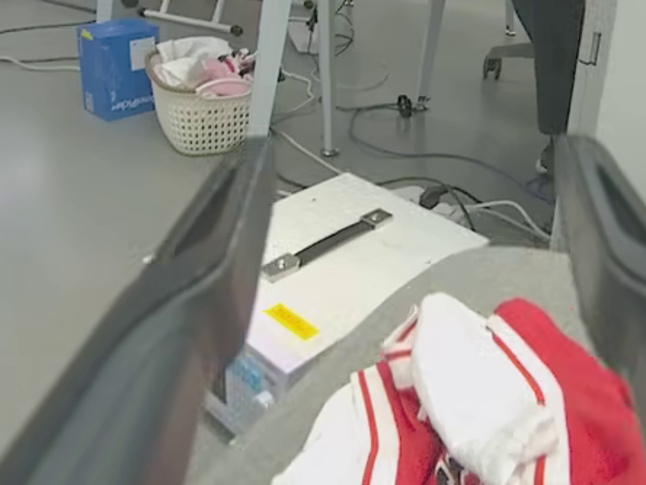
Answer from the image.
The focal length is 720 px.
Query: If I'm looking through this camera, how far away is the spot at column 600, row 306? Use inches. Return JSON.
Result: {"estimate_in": 3}
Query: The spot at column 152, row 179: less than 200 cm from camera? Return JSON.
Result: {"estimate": true}
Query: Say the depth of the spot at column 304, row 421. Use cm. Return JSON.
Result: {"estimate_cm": 39}
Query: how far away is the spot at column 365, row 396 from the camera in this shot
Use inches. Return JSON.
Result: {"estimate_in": 15}
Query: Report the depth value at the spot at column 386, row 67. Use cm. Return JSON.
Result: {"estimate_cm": 195}
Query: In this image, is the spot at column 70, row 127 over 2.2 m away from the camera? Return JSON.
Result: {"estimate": false}
